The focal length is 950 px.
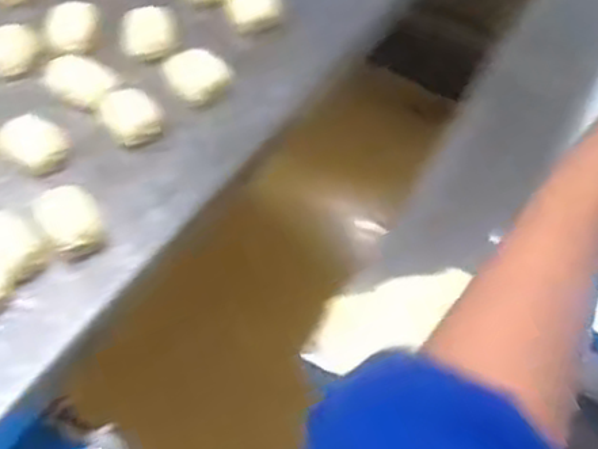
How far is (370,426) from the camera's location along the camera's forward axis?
0.350m

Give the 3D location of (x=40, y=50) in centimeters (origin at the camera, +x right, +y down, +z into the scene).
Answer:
(-24.6, -16.5, 87.6)

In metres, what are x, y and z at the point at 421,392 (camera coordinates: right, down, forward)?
(0.043, 0.060, 0.357)

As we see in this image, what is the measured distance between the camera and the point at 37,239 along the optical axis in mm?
723

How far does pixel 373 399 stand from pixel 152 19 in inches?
24.35

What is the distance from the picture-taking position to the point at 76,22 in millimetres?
884

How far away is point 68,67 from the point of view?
2.799 ft

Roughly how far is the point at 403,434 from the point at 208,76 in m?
0.570

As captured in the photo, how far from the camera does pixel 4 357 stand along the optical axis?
71.2cm

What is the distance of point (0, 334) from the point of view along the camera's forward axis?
0.711 metres

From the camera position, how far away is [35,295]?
0.727 meters

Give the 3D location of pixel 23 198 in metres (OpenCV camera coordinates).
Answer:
(-0.226, -0.021, 0.764)

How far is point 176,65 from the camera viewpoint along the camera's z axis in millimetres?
865

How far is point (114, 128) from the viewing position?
2.741 ft
